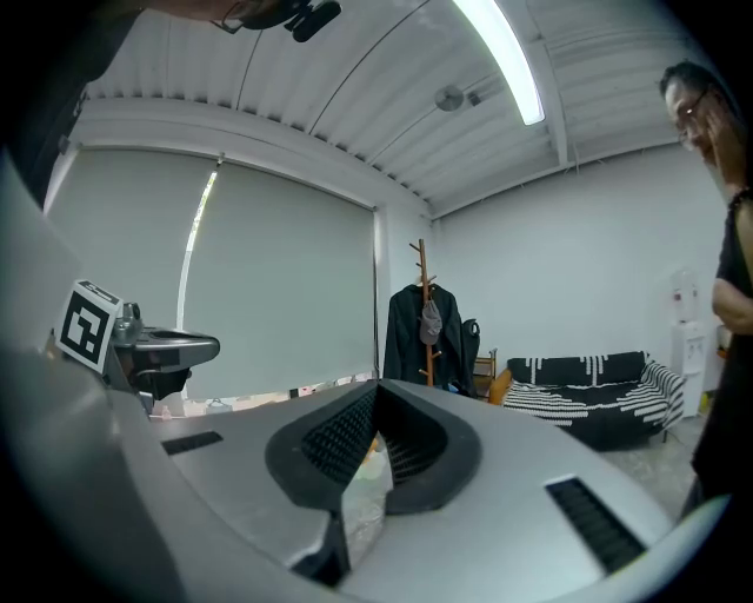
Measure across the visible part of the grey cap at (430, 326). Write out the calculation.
Real size ~ 29.0 cm
Endpoints: (428, 345), (434, 303)
Size in pixels = sqrt((434 - 428)**2 + (345 - 303)**2) = 42 px
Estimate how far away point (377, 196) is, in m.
2.237
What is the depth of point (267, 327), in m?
1.412
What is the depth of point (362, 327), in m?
2.088
